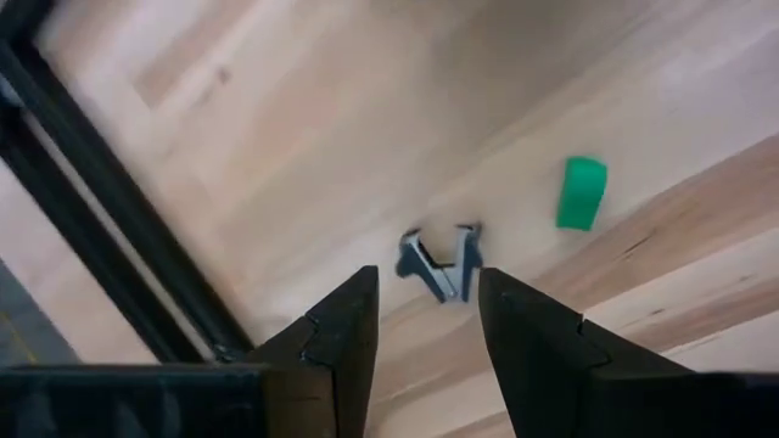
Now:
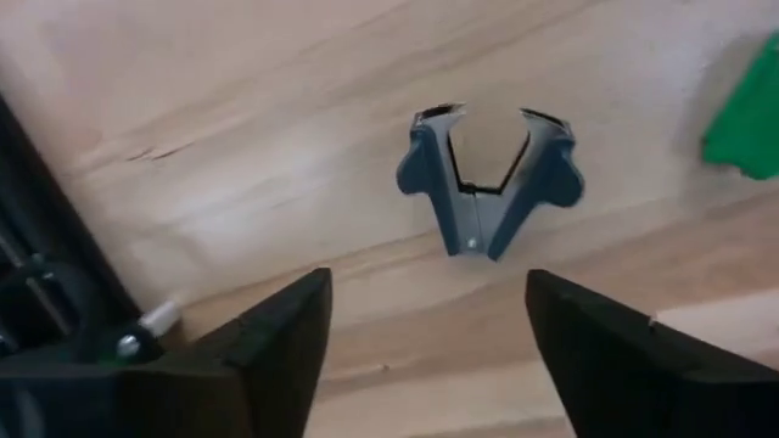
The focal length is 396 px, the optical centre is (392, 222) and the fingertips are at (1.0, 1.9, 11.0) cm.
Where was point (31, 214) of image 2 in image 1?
[215, 323]
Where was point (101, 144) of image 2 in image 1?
[245, 280]
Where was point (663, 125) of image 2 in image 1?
[535, 211]
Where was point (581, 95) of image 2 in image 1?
[487, 205]
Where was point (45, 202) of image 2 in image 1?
[220, 315]
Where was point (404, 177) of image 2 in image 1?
[400, 269]
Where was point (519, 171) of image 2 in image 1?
[460, 253]
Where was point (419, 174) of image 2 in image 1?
[409, 265]
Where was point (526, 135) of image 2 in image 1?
[457, 237]
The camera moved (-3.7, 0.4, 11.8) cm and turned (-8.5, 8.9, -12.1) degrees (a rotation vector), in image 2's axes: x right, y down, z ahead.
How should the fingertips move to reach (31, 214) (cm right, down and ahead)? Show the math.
In image 1: (215, 323)
Lens distortion: small
With the camera's turn undone = (215, 323) rotated by (8.5, -8.9, 12.1) degrees = (127, 220)
Disparity in x = 127 - 31 = 96 px
Pixels from centre = 127 - 392 = -265 px
Depth = (focal length * move right - pixels from centre * move ahead) / disparity = (396 * (-3.7) - (-265) * 11.8) / 96 = (-1465.2 - (-3127)) / 96 = 1661.8 / 96 = 17.3 cm
Right of the camera ~ -16.0 cm
Down from the camera ~ -0.4 cm
From the fingertips = (right, down, depth) - fingertips = (-16.0, -0.4, 17.3) - (1.0, 1.9, 11.0) = (-17.0, -2.3, 6.3) cm
Would closing now pinch that exact spot? no
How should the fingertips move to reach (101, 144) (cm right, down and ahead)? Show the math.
In image 1: (245, 280)
Lens distortion: small
With the camera's turn undone = (245, 280) rotated by (8.5, -8.9, 12.1) degrees = (168, 182)
Disparity in x = 168 - 101 = 67 px
Pixels from centre = 168 - 392 = -224 px
Depth = (focal length * move right - pixels from centre * move ahead) / disparity = (396 * (-3.7) - (-224) * 11.8) / 67 = (-1465.2 - (-2643.2)) / 67 = 1178 / 67 = 17.6 cm
Right of the camera ~ -13.1 cm
Down from the camera ~ -3.5 cm
From the fingertips = (right, down, depth) - fingertips = (-13.1, -3.5, 17.6) - (1.0, 1.9, 11.0) = (-14.1, -5.4, 6.6) cm
Would closing now pinch that exact spot? no
